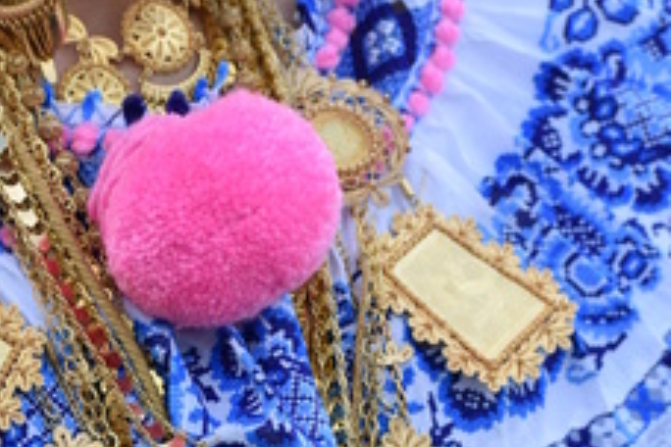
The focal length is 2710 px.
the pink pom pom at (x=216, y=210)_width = 8.8 centimeters.
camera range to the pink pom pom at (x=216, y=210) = 96.6 centimeters.
